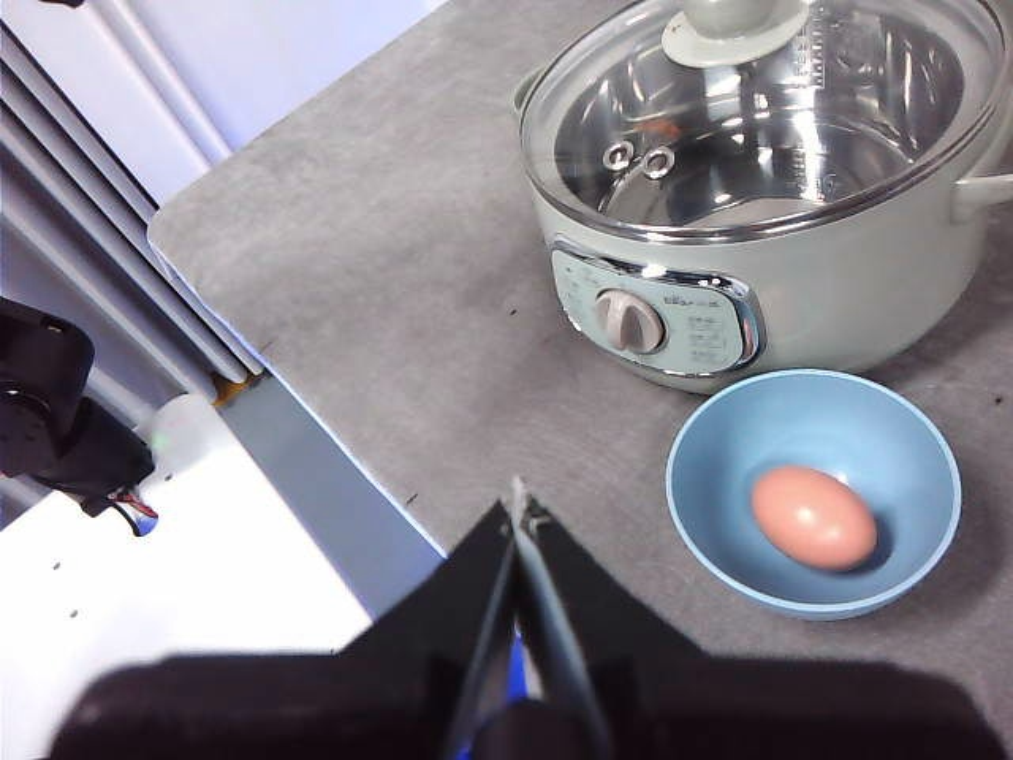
How broad is the brown egg at pixel column 811, row 516?
A) 102mm
B) 160mm
C) 42mm
D) 65mm

C

For this image, determine the depth of the steamer at pixel column 665, row 254.
A) 112mm
B) 65mm
C) 327mm
D) 191mm

C

